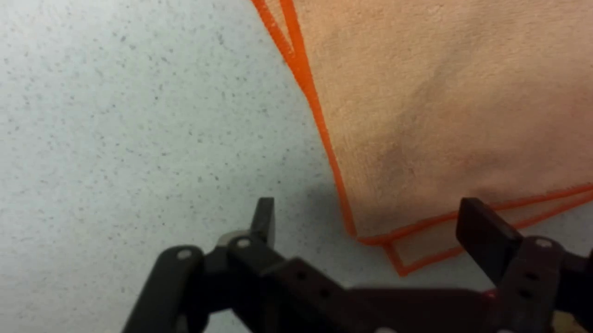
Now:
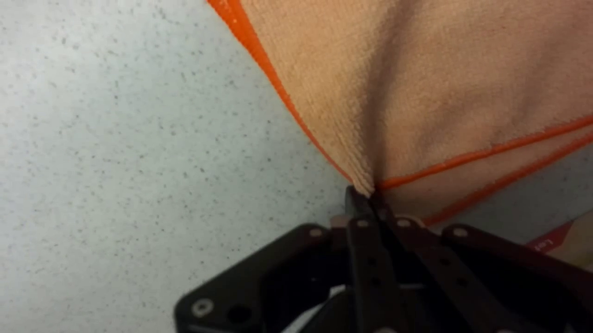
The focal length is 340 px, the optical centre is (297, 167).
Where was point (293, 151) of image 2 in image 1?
[301, 179]
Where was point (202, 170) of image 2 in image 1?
[216, 178]
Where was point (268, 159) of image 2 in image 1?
[279, 181]
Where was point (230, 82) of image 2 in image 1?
[264, 110]
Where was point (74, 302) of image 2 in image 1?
[52, 276]
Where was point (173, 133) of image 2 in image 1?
[200, 140]
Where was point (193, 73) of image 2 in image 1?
[233, 94]
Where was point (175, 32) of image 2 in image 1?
[228, 57]
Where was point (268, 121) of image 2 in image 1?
[287, 149]
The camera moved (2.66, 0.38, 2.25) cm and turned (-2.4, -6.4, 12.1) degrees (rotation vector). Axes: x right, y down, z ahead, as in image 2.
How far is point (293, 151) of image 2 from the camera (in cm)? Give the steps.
Same point in image 1: (301, 179)
Lens distortion: small
Corrected for the turn = (301, 179) rotated by (2.4, 6.4, -12.1) degrees = (340, 160)
Parallax in x = 340 - 293 = 47 px
Pixels from centre = 340 - 297 = 43 px
Depth = (focal length * move right - pixels from centre * move ahead) / parallax = (340 * 2.66 - 43 * 2.25) / 47 = (904.4 - 96.75) / 47 = 807.65 / 47 = 17.2 cm
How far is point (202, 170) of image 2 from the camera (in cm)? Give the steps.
Same point in image 1: (216, 178)
Lens distortion: small
Corrected for the turn = (216, 178) rotated by (2.4, 6.4, -12.1) degrees = (258, 176)
Parallax in x = 258 - 202 = 56 px
Pixels from centre = 258 - 297 = -39 px
Depth = (focal length * move right - pixels from centre * move ahead) / parallax = (340 * 2.66 - (-39) * 2.25) / 56 = (904.4 - (-87.75)) / 56 = 992.15 / 56 = 17.7 cm
